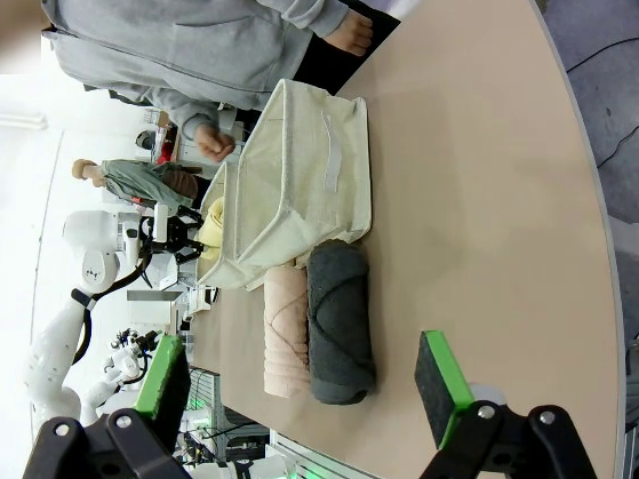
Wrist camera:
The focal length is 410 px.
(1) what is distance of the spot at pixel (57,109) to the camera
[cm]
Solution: 441.1 cm
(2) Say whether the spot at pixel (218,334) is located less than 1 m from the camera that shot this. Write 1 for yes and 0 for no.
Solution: 0
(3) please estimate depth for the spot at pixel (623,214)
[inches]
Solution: 37.2 in
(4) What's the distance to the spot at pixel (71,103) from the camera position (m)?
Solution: 4.404 m
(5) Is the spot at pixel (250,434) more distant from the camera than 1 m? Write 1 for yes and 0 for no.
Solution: 1
